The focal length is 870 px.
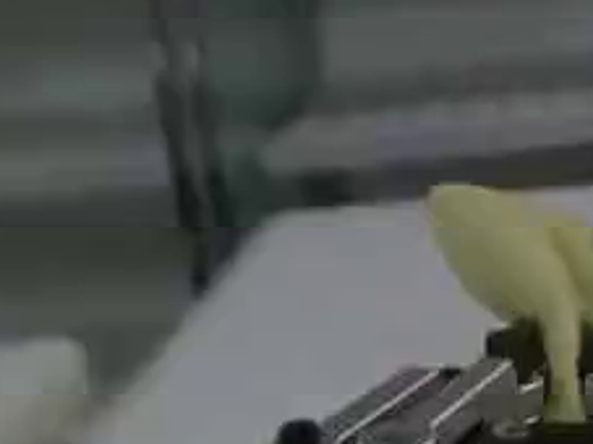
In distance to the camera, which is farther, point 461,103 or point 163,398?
point 461,103

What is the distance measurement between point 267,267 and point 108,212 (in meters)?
1.029

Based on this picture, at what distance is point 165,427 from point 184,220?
0.670 metres

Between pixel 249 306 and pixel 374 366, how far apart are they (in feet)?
0.351

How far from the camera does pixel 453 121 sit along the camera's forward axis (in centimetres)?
106.3

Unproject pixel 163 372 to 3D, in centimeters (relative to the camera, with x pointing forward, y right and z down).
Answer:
(42.1, -5.6, 6.6)

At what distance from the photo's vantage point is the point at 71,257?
1547 millimetres

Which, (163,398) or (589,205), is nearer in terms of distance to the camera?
(163,398)

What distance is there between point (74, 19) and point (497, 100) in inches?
28.46

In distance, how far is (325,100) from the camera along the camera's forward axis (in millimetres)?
1297

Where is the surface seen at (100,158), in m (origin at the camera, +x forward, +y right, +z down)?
(1.156, -0.234, -0.083)

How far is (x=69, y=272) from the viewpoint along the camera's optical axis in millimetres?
1556

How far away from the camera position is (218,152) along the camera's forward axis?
3.273 feet

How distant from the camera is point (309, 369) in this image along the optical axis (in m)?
0.393

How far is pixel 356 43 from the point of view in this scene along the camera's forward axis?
4.505 feet

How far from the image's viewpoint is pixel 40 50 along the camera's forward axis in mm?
1494

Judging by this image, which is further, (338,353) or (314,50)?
(314,50)
